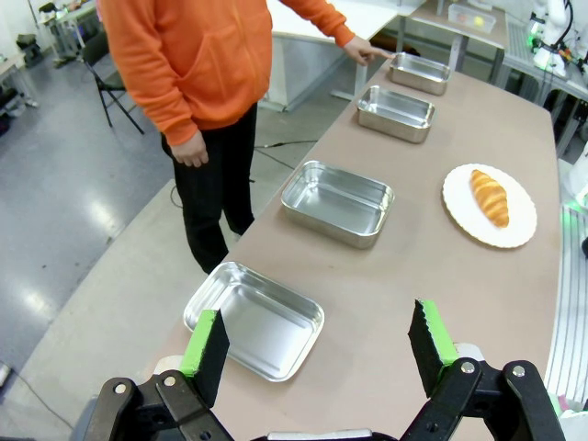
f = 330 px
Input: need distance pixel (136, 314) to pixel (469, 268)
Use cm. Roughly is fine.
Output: approximately 146 centimeters
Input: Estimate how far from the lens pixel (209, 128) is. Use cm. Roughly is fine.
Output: approximately 81 centimeters
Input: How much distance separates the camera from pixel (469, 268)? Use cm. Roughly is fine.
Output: approximately 54 centimeters
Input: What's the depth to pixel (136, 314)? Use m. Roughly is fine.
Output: approximately 1.45 meters
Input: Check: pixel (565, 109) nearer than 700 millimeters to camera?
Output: nope
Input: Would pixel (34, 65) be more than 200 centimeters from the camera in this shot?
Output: yep
